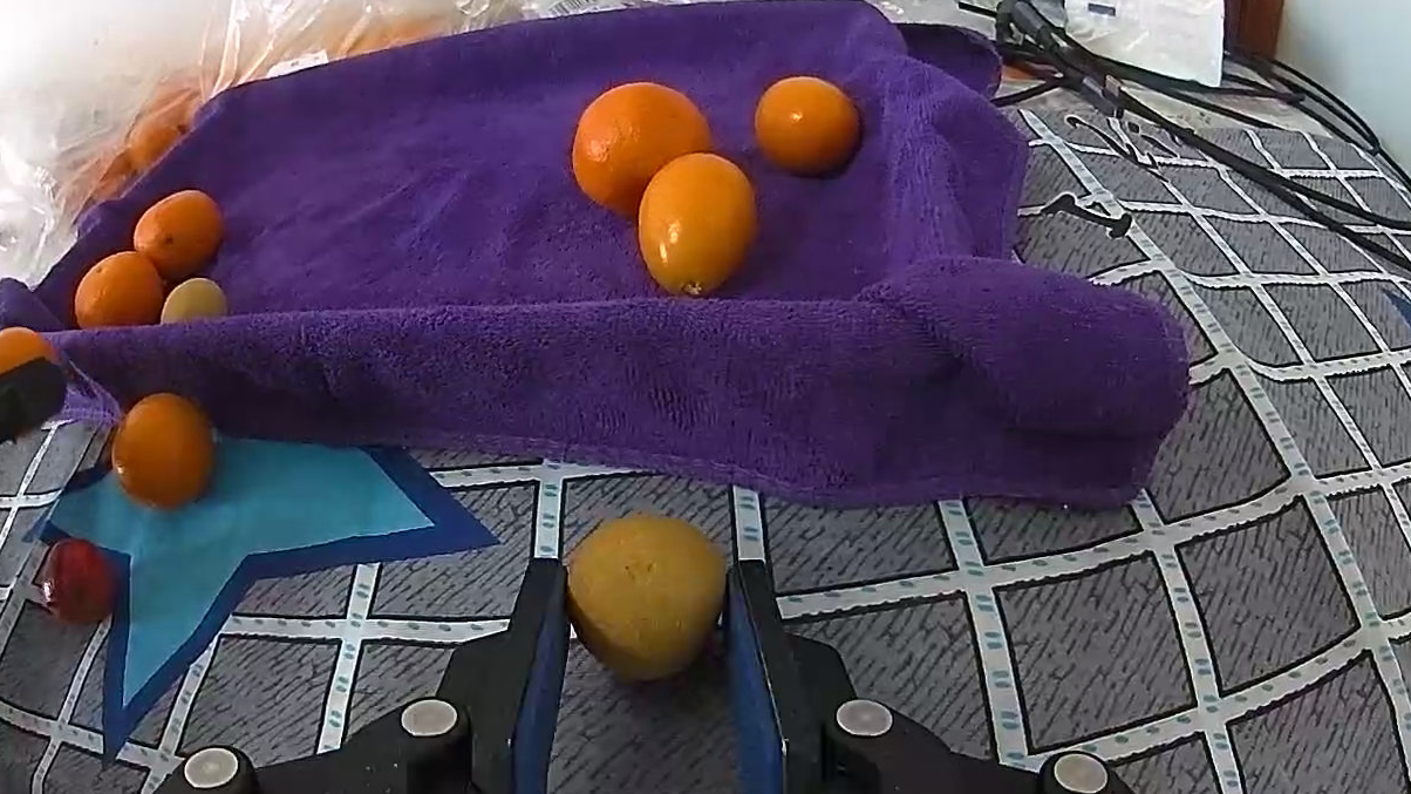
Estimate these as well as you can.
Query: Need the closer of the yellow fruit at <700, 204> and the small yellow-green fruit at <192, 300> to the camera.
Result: The yellow fruit
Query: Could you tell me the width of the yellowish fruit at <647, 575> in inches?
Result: 1.0 inches
